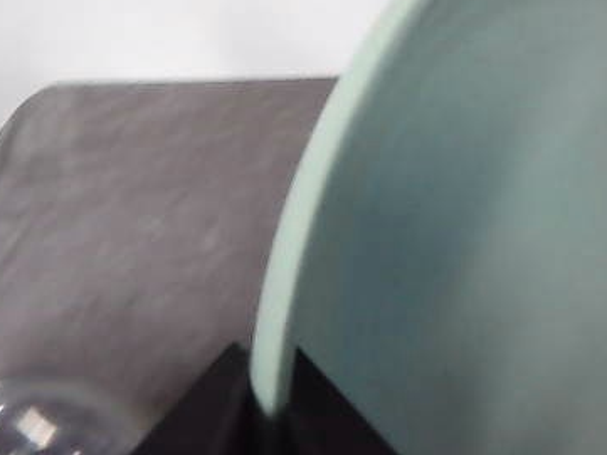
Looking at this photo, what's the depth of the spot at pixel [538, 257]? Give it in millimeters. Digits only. 201
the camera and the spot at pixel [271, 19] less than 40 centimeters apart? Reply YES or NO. NO
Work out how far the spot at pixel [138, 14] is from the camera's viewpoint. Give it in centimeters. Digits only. 78.7
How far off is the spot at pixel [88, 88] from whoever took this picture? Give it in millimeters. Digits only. 929
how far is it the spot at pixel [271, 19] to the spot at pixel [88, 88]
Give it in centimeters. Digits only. 32.4
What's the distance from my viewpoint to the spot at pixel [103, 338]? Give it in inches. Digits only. 25.7
